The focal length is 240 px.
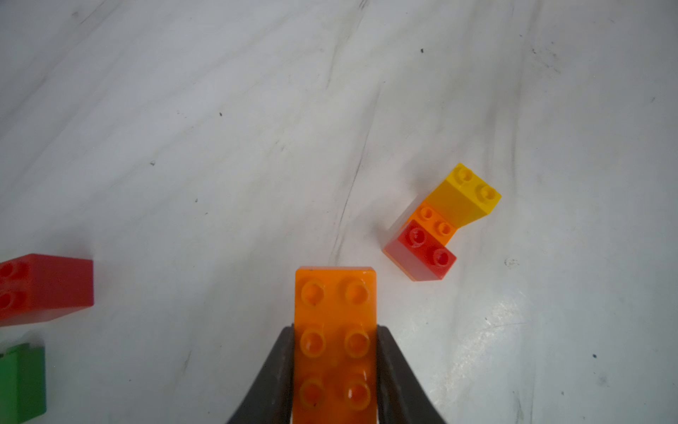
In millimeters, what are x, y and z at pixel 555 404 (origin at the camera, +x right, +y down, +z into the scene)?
(142, 120, 153)

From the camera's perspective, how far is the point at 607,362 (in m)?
0.161

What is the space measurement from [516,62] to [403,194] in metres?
0.181

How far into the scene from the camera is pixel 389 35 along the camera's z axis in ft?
0.799

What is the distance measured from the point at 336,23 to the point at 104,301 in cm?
30.4

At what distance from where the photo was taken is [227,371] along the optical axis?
0.515 ft

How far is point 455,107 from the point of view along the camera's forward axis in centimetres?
21.9

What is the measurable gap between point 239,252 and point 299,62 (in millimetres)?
177

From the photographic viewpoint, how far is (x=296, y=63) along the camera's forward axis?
232mm

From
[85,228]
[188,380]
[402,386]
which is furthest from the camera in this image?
[85,228]

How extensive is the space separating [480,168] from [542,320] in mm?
113

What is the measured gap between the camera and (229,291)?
171 mm

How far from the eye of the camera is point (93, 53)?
23.4 cm

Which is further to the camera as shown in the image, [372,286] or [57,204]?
[57,204]

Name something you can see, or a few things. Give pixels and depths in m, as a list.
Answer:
- long orange studded plastic brick (336, 301): 0.089 m

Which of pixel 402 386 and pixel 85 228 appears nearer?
pixel 402 386

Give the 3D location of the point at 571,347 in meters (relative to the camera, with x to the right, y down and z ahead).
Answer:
(0.162, 0.091, 0.163)

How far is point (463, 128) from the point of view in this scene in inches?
8.37
